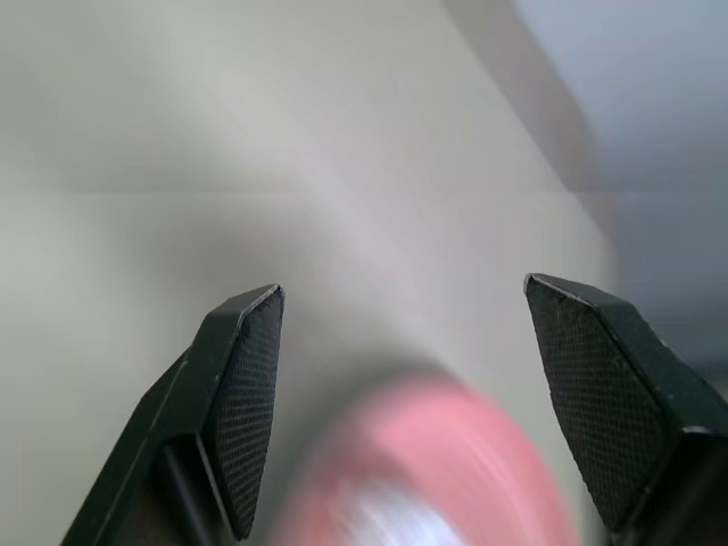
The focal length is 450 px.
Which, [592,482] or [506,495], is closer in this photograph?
[592,482]

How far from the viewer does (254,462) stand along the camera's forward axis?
7.7cm

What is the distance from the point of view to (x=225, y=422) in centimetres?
6.5

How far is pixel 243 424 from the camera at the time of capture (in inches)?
2.84

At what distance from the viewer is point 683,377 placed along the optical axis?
0.200ft

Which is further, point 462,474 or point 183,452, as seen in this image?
point 462,474

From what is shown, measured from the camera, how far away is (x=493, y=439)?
0.847ft

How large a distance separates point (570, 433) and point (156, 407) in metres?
0.071

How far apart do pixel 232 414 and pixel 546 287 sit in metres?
0.066

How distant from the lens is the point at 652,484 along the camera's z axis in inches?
2.42

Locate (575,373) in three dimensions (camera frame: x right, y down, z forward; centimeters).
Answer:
(3.9, 1.8, 8.0)

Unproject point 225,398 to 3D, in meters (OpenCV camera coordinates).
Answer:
(-0.019, 0.018, 0.065)

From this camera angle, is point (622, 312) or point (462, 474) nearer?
point (622, 312)

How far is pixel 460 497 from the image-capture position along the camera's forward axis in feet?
0.754

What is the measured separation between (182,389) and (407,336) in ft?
0.656

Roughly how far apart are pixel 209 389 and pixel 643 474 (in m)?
0.062

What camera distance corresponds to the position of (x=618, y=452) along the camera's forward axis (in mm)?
68

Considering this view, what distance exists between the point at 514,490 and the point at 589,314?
22.4 centimetres

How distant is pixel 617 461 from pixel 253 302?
65mm

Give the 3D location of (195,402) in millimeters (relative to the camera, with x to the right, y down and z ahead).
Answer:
(-23, 18, 62)

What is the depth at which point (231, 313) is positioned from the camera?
7.7 cm
